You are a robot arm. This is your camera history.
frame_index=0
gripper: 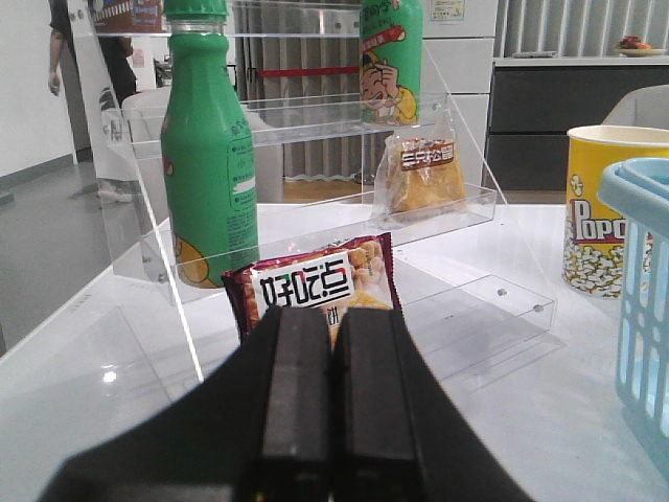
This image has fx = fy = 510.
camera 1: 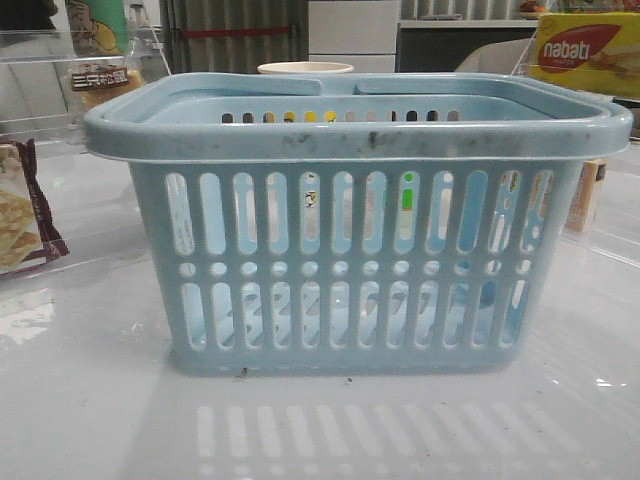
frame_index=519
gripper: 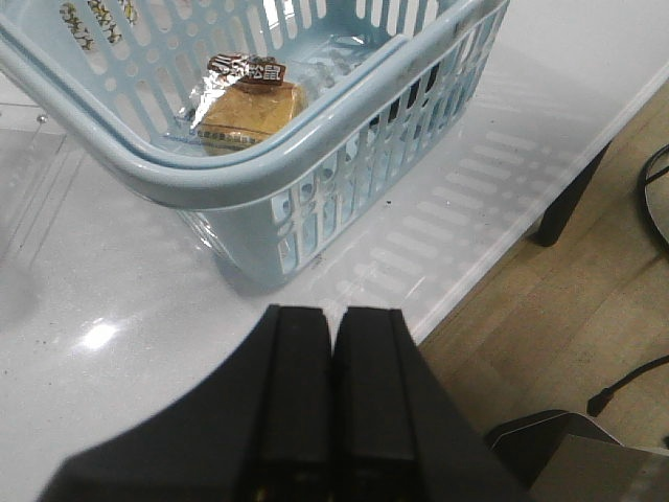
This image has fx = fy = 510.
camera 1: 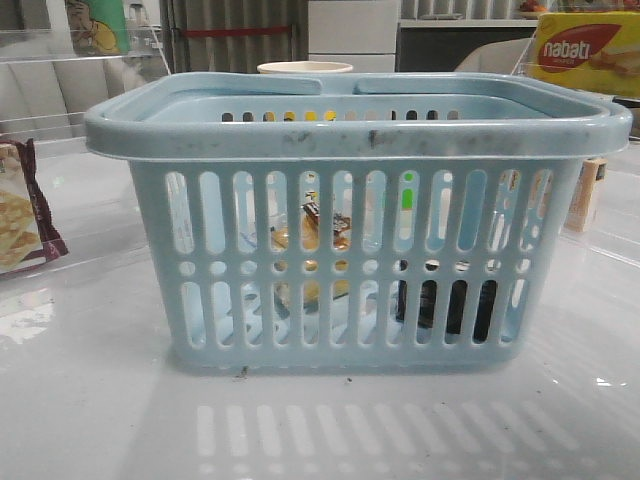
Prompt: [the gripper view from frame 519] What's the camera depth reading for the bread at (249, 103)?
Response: 0.412 meters

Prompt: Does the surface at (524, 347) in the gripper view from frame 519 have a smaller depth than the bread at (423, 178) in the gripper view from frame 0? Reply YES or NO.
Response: NO

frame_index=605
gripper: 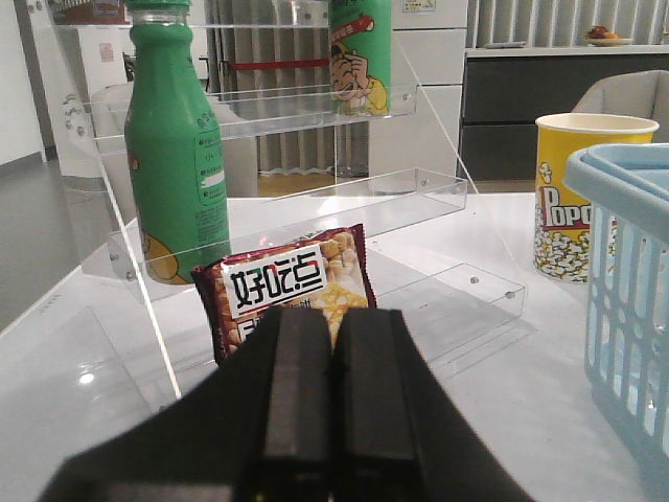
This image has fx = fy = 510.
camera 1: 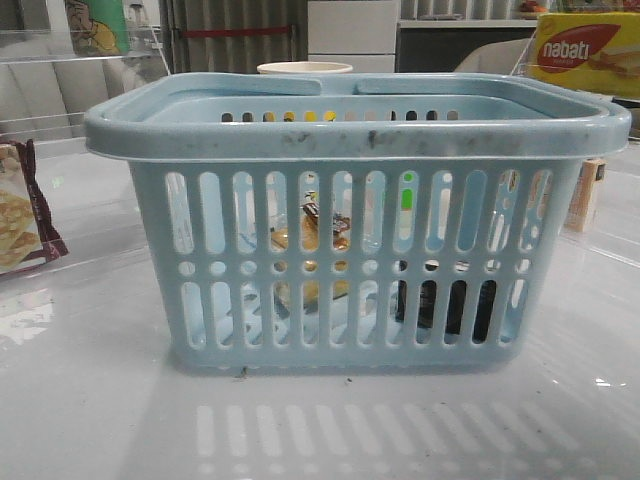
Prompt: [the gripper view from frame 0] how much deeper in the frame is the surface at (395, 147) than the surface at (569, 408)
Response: 0.078 meters

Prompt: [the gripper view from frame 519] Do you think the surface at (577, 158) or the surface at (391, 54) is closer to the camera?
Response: The surface at (391, 54)

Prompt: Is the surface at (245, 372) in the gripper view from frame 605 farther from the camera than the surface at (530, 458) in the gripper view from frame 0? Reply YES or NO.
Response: NO

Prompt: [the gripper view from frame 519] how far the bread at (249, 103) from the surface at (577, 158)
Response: 0.277 meters

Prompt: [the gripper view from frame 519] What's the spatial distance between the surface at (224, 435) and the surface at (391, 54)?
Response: 0.205 meters

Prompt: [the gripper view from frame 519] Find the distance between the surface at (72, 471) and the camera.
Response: 0.063 meters

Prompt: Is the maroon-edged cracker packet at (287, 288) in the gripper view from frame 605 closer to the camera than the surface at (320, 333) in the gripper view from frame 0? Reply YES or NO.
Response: NO

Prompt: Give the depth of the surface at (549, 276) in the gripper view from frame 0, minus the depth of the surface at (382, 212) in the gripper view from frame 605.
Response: 0.149 meters

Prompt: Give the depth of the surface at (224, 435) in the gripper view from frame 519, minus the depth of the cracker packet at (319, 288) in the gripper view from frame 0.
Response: -0.304 meters

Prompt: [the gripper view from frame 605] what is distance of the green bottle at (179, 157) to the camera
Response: 0.351 meters

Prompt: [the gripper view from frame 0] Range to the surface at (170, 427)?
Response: 0.072 meters

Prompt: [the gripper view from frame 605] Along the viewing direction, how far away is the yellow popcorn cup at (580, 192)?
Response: 0.336 meters

